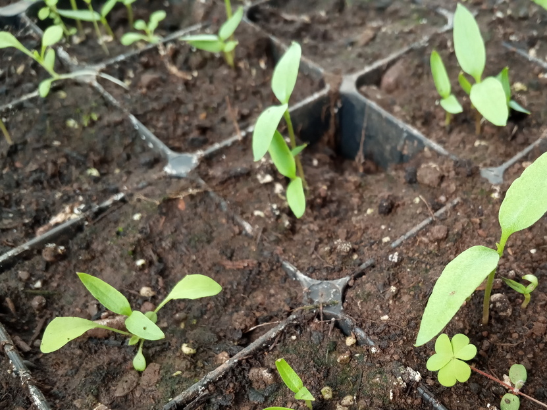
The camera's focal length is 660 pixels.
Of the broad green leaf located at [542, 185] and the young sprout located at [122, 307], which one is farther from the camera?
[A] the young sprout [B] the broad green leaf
[A]

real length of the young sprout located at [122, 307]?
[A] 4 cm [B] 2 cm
[A]

